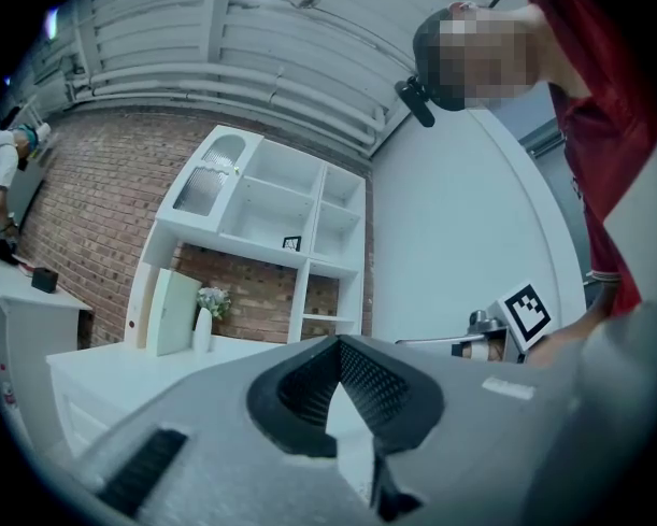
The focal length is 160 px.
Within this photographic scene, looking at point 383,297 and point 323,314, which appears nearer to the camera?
point 323,314

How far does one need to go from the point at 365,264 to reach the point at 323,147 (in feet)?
4.098

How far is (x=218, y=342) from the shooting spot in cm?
67.9

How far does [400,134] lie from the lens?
50.91 inches

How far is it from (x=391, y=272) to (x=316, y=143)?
144.9 centimetres

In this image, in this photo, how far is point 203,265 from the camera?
0.805 m

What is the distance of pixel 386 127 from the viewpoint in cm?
129.9

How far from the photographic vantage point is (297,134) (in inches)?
53.10

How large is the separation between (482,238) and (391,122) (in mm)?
1451

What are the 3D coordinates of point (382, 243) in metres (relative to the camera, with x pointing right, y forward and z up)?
(0.445, 1.292, 0.160)

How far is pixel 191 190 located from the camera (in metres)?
0.579

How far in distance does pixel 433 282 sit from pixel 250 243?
0.973 m

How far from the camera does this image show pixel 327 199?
1197mm

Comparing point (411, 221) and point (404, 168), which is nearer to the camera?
point (411, 221)

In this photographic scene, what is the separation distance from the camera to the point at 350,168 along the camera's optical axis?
151.3 centimetres

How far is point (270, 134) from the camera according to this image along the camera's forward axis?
1219mm

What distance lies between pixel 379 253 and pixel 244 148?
1189 mm

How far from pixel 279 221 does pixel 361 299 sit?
0.691 metres

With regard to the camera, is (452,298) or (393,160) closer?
(452,298)

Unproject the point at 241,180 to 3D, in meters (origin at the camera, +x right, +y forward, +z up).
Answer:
(-0.442, 0.707, 0.415)

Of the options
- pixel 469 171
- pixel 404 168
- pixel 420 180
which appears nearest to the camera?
pixel 469 171

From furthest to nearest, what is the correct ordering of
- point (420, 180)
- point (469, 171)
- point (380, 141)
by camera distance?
1. point (380, 141)
2. point (420, 180)
3. point (469, 171)

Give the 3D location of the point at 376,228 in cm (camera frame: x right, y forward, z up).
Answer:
(43.4, 139.3, 30.9)
